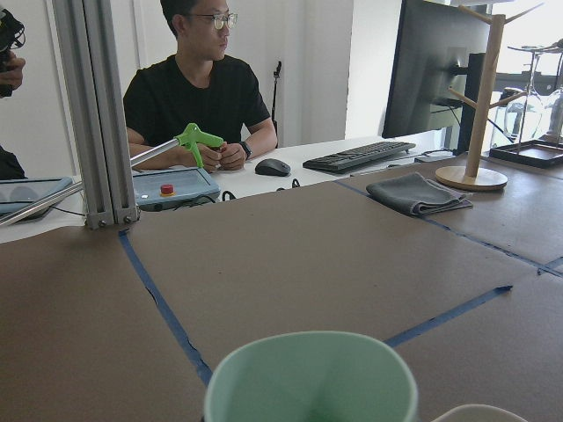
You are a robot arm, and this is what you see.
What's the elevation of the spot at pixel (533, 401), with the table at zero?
about 0.0 inches
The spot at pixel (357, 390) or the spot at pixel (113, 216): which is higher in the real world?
the spot at pixel (357, 390)
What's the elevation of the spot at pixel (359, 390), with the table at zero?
about 3.8 inches
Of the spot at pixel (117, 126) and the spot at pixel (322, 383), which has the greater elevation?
the spot at pixel (117, 126)
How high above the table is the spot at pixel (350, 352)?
about 4.3 inches
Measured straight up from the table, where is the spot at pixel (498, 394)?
about 0.0 inches
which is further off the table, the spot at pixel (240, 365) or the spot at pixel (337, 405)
the spot at pixel (240, 365)
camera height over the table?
about 9.1 inches
